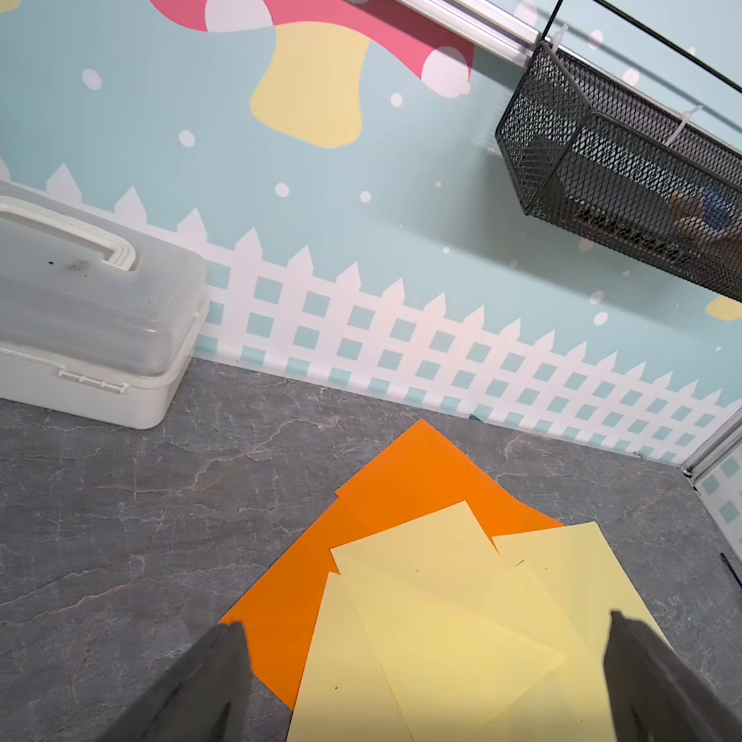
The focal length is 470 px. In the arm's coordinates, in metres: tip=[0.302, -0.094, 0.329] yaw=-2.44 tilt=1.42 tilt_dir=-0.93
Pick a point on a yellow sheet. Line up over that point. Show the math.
Yellow sheet: pixel (424, 578)
Going straight down, the gripper lands: below the image
Error right in the image ≈ 0.135 m
Error up in the image ≈ 0.240 m
Image right, in the arm's axes = (cos(yaw), sin(yaw)) = (cos(-2.44), sin(-2.44)) = (-0.764, -0.645)
Image up, in the arm's axes = (-sin(yaw), cos(yaw)) = (0.645, -0.764)
Move = error right × image right + error up × image up = 0.135 × (-0.764, -0.645) + 0.240 × (0.645, -0.764) = (0.052, -0.270) m
Target = tip + move = (0.302, -0.094) + (0.052, -0.270) = (0.354, -0.364) m
Length of the move = √(0.052² + (-0.270)²) = 0.275 m
Lined up already (within 0.02 m)? 0.275 ≥ 0.02, so no
